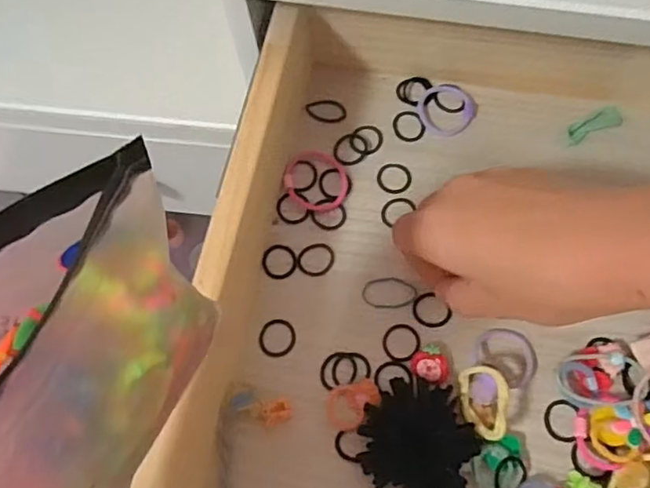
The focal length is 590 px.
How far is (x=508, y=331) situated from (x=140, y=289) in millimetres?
212

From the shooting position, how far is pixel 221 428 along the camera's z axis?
306 millimetres

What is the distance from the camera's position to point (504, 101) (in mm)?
372

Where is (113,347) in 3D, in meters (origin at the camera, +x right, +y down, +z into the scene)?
(-0.060, 0.030, 0.171)

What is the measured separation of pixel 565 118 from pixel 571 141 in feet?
0.056

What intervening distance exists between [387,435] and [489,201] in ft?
0.415

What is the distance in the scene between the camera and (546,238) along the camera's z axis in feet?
0.768

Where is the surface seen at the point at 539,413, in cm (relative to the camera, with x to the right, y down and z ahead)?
(11.0, 8.7, 30.3)

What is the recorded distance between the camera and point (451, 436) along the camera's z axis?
11.50 inches

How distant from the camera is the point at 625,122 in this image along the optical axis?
360 millimetres

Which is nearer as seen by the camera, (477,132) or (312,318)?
(312,318)

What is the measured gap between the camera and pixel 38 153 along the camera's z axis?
1.944 ft

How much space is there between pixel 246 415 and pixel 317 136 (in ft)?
0.562

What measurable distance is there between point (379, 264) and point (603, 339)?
126 mm

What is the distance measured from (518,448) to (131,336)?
204mm

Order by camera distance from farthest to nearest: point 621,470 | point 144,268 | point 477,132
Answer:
point 477,132, point 621,470, point 144,268

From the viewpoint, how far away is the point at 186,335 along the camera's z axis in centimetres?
20.1

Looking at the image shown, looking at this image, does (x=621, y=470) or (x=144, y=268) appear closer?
(x=144, y=268)

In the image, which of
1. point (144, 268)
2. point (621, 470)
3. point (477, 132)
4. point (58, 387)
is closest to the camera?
point (58, 387)

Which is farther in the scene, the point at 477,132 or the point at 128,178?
the point at 477,132

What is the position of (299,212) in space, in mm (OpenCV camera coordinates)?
(-15, -19, 352)

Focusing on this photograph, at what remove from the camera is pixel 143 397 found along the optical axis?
184 mm

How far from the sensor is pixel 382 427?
29.4 centimetres
